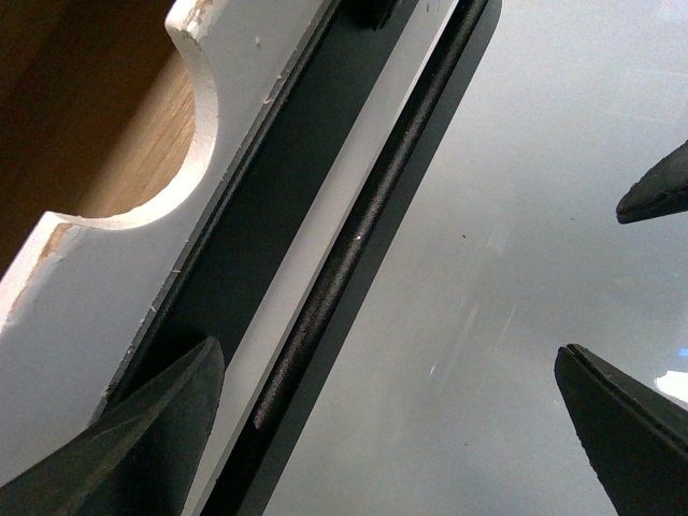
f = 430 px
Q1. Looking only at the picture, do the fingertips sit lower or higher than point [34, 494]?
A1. Higher.

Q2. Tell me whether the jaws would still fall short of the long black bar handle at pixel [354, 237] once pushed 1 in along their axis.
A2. No.

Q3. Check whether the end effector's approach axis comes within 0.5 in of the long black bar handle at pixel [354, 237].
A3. No.

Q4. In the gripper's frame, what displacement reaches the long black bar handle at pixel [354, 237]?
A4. Left: 0.3 in / up: 1.0 in / forward: 0.5 in.

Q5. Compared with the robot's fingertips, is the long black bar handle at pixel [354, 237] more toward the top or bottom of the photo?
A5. Top.

